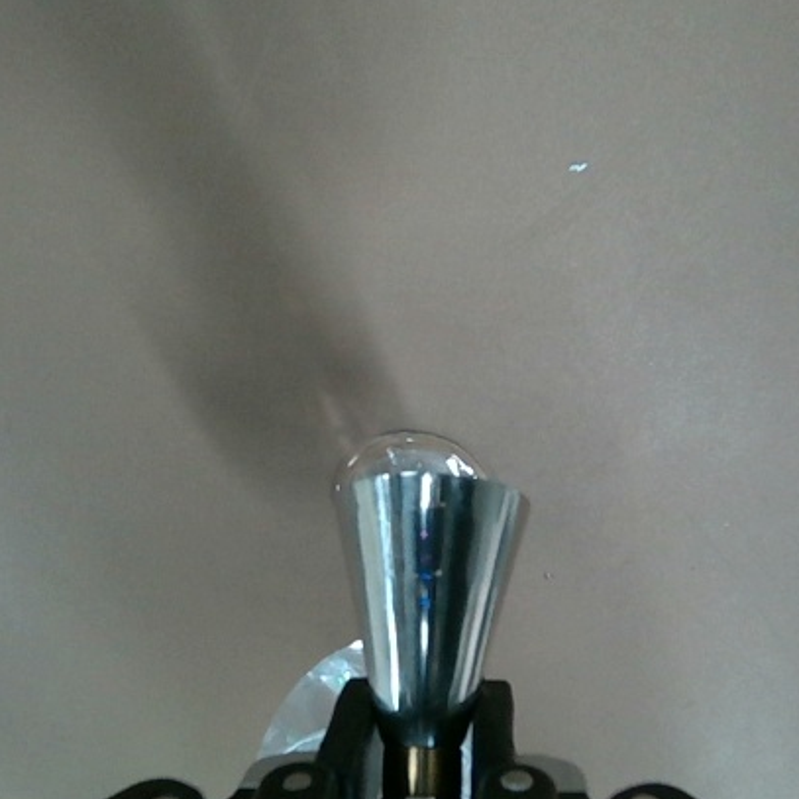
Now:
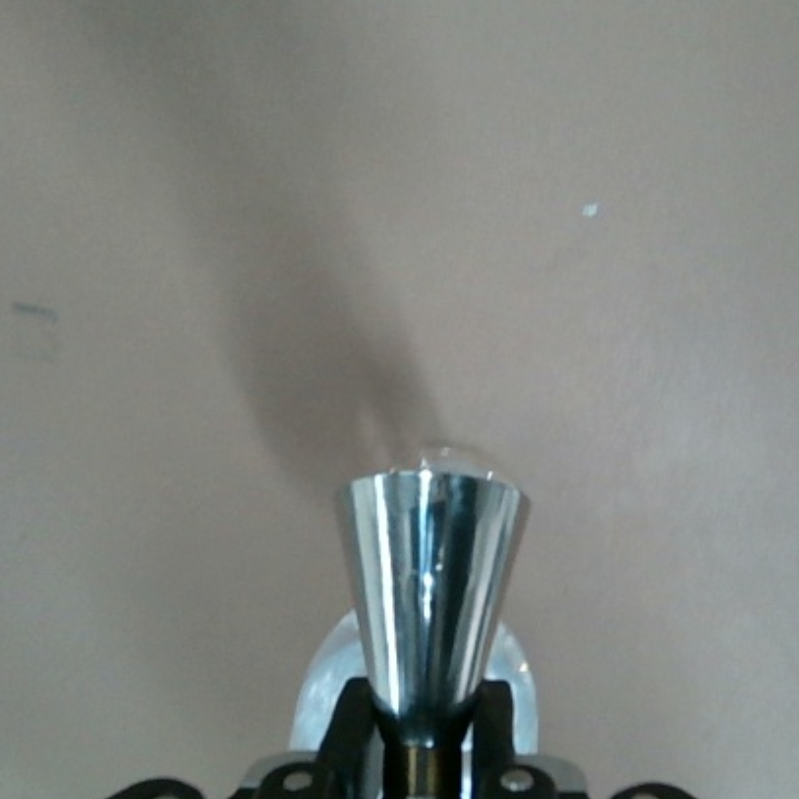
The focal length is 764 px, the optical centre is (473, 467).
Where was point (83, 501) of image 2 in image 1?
[5, 499]
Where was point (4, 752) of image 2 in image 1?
out of view
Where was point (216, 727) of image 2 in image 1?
[180, 714]
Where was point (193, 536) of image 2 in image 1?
[135, 532]
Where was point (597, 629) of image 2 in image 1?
[579, 611]
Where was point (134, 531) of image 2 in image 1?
[68, 528]
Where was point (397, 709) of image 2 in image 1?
moved
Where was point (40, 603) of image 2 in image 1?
out of view
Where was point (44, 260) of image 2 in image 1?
out of view
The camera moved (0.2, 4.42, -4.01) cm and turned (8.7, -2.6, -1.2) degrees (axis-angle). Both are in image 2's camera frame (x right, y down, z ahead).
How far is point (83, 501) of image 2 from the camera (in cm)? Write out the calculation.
Match in image 1: (5, 499)
Lens distortion: small
Without the rotation = (5, 499) rotated by (-8.7, 2.6, 1.2) degrees = (42, 605)
Parallax in y = 605 - 501 = 104 px
Pixels from centre = 605 - 467 = 138 px
Depth = (focal length * move down - pixels from centre * move ahead) / parallax = (764 * 4.42 - 138 * (-4.01)) / 104 = (3376.88 - (-553.38)) / 104 = 3930.26 / 104 = 37.8 cm
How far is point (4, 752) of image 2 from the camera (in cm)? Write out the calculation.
Match in image 1: out of view, so can't triangulate
Estimated depth ~ 44.7 cm
